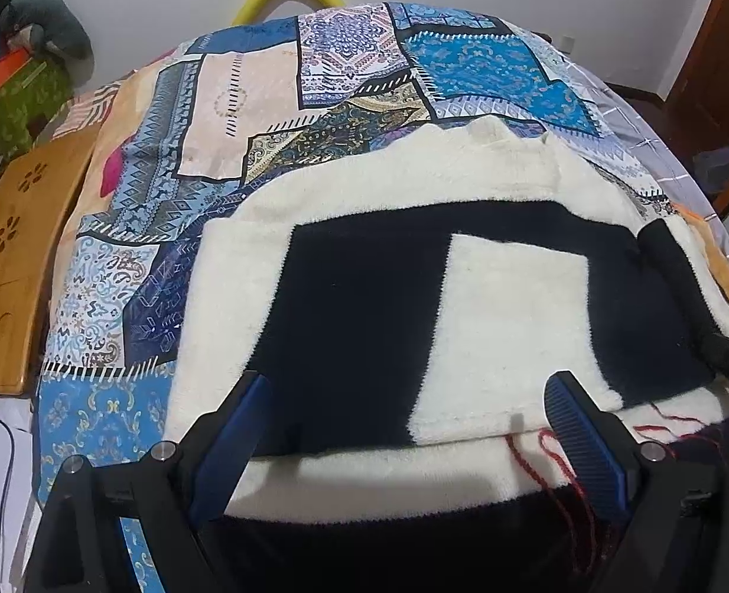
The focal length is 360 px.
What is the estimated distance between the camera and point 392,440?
150 mm

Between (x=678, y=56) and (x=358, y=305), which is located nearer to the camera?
(x=358, y=305)

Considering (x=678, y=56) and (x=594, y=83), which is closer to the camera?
(x=594, y=83)

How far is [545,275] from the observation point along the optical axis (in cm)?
20.6

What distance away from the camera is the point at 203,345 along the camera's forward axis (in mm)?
196

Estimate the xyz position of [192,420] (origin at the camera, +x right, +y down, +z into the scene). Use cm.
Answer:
(-9.3, 6.6, 17.0)

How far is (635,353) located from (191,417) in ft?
0.826

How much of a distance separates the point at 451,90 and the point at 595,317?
31.4 centimetres

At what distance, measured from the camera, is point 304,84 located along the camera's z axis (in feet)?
1.492

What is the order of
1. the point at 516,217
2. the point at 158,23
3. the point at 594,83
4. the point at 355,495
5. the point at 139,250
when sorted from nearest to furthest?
the point at 355,495 → the point at 516,217 → the point at 139,250 → the point at 594,83 → the point at 158,23

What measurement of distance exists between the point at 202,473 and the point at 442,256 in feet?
0.586

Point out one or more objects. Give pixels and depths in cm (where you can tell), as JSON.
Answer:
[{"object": "wooden lap table", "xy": [12, 262]}, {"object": "patterned bedspread", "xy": [242, 103], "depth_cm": 46.0}, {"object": "cluttered green-covered stand", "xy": [12, 91]}]

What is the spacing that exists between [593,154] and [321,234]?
37.1cm

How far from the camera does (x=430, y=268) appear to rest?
212 millimetres

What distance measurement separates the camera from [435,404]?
160 millimetres

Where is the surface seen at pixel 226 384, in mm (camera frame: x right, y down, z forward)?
(-75, 47, 183)

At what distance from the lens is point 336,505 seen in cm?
13.9

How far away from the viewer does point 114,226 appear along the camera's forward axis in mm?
316
